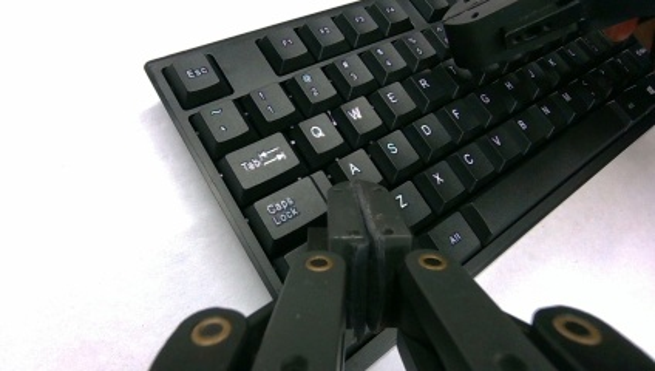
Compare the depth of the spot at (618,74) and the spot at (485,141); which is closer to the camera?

the spot at (485,141)

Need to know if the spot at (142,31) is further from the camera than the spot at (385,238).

yes

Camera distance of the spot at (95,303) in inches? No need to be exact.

4 in

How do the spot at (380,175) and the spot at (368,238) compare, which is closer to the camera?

the spot at (368,238)

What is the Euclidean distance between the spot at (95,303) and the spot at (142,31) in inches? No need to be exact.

4 in

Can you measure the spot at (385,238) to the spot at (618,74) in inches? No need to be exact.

8 in

